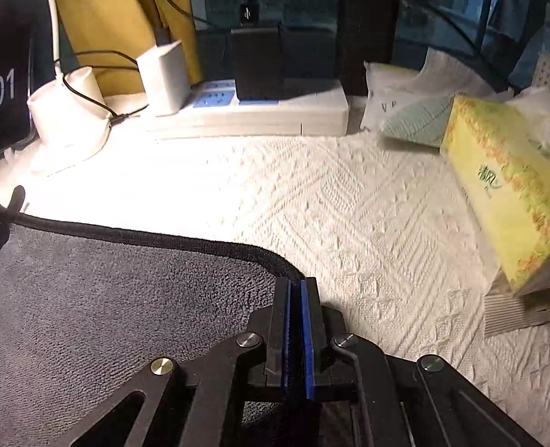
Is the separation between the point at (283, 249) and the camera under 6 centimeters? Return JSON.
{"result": false}
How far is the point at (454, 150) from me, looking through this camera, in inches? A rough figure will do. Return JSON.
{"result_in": 6}
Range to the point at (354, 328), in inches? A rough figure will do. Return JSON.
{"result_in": 5}
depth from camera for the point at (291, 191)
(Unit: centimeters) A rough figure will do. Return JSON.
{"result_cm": 18}
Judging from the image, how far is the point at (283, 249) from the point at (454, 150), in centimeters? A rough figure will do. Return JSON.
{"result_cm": 13}
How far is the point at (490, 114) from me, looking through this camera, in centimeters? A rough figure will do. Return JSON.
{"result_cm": 12}
